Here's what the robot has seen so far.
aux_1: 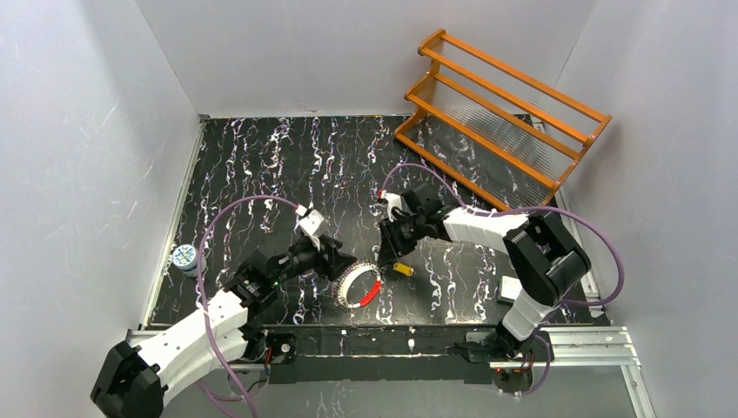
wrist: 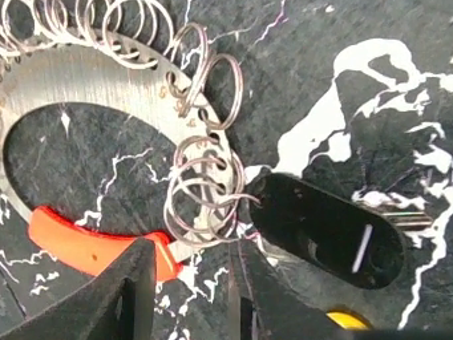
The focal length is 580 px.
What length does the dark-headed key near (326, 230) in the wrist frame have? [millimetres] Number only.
48
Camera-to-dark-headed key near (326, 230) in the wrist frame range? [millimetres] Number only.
161
